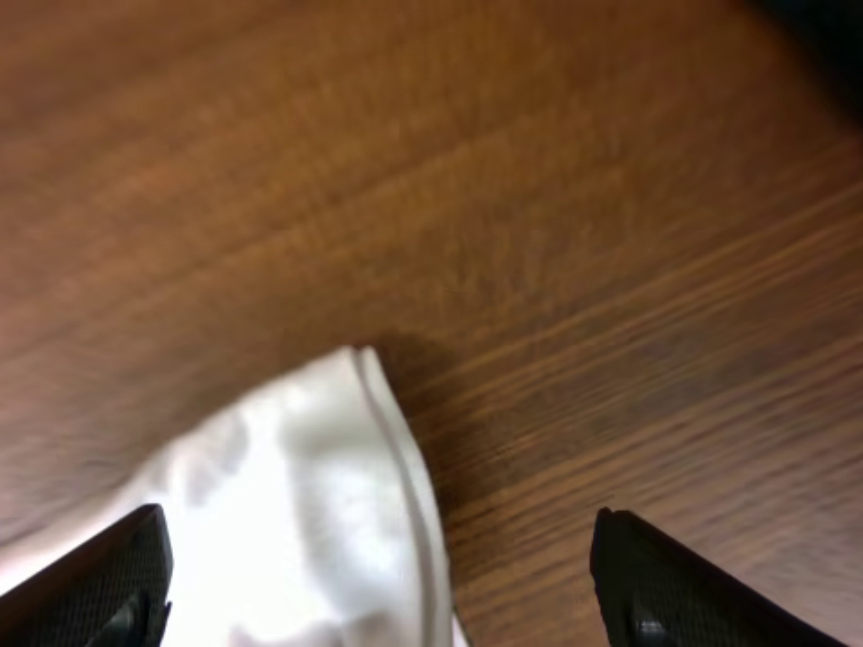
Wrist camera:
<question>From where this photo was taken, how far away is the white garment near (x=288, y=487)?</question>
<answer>Close to 0.124 m.</answer>
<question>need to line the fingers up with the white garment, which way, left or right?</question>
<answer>Left, that's it.</answer>
